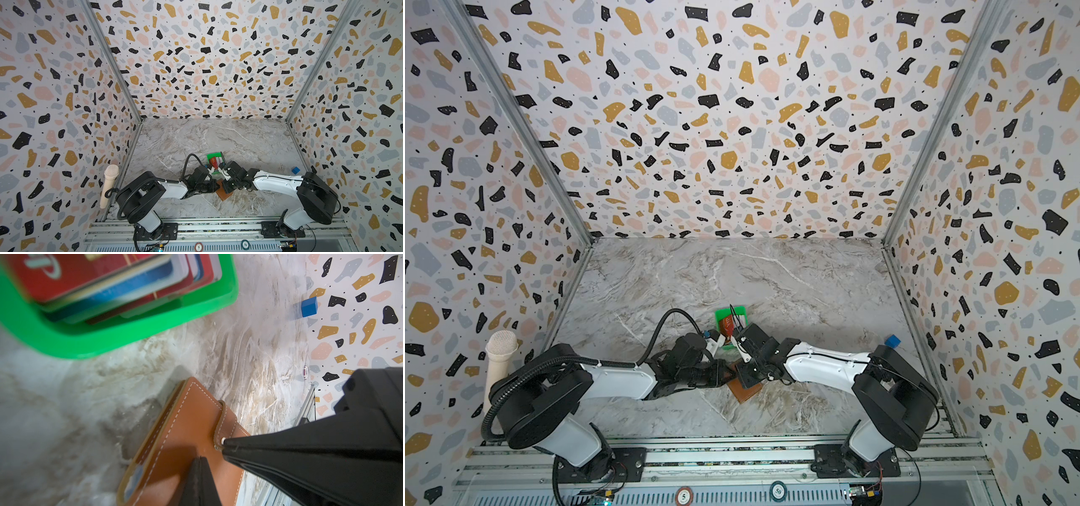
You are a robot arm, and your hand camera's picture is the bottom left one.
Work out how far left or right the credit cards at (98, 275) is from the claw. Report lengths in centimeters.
Should be 4cm to the left.
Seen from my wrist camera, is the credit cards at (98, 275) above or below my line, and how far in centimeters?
Roughly 10cm up.
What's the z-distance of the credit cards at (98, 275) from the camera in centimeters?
I'd say 5cm.
